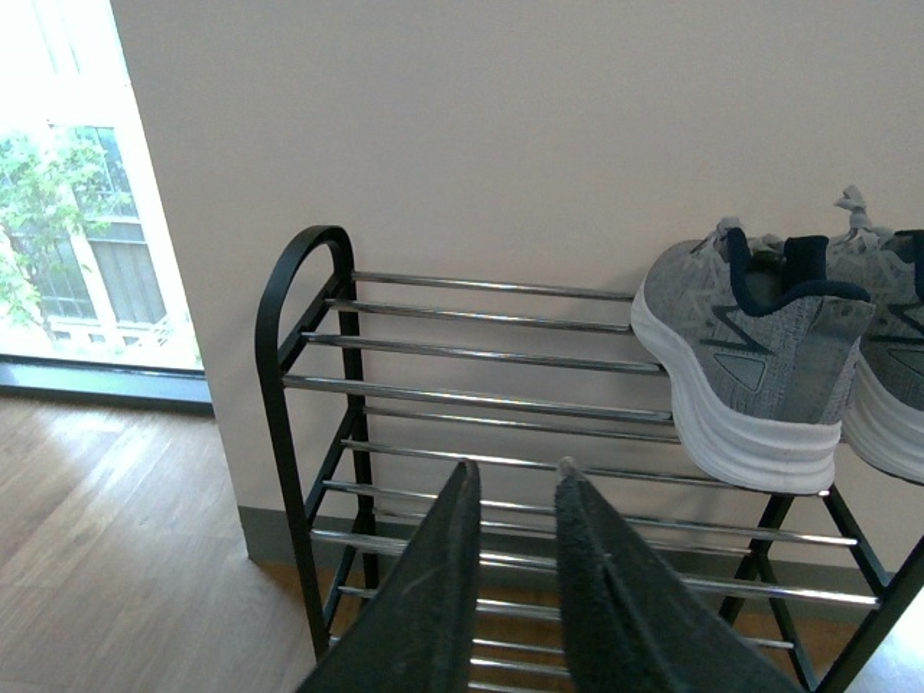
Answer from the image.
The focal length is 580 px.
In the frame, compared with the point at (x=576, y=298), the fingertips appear lower.
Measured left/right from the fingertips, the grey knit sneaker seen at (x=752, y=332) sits 13.8 cm right.
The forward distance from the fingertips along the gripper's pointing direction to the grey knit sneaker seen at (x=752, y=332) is 17.8 cm.
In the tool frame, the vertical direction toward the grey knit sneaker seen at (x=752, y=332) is down.
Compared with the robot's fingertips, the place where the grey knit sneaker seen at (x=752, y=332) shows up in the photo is higher.
